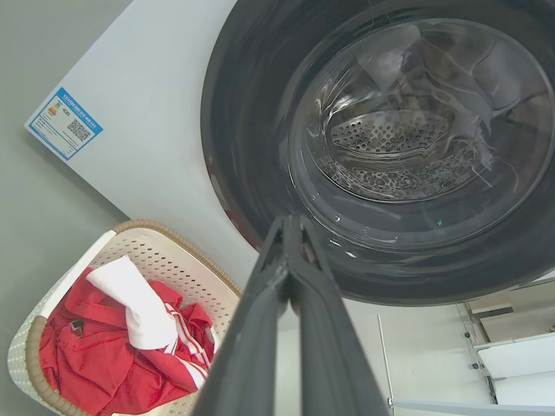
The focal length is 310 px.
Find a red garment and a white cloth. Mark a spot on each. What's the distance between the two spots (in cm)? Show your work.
Red garment: at (113, 378), depth ~ 37.3 cm
White cloth: at (116, 277), depth ~ 40.8 cm
Gap in the image plane ~ 12.0 cm
Depth gap = 40.8 - 37.3 = 3.5 cm
Total distance = sqrt(gap in the image plane**2 + depth gap**2) = sqrt(12.0**2 + 3.5**2) = 12.5 cm
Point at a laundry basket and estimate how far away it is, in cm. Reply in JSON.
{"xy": [167, 258], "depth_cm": 45.2}
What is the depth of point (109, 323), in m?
0.410
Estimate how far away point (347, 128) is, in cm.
39.6
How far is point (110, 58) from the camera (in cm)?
36.1
